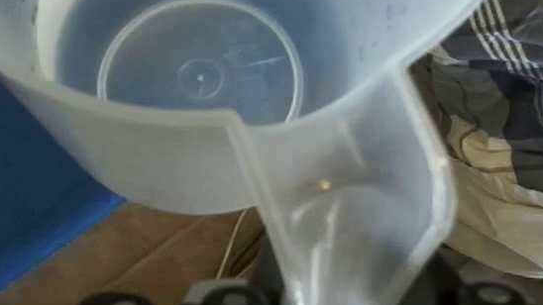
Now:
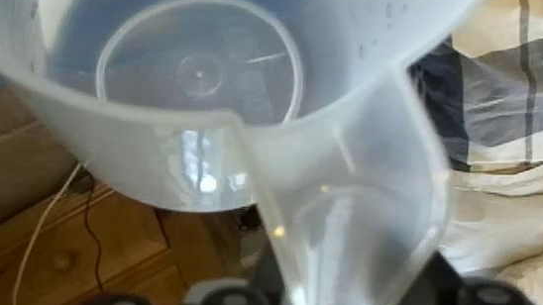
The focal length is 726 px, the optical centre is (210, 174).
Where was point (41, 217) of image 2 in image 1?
out of view
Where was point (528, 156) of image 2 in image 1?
out of view
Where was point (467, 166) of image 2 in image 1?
out of view
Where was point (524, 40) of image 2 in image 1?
out of view
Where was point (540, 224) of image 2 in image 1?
out of view
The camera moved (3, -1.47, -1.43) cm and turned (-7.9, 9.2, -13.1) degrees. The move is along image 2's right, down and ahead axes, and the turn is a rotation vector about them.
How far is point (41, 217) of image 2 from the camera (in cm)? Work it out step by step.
In image 1: out of view, so can't triangulate
Depth by eye ≈ 162.9 cm
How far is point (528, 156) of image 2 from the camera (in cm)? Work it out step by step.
In image 1: out of view, so can't triangulate
Depth by eye ≈ 102.8 cm
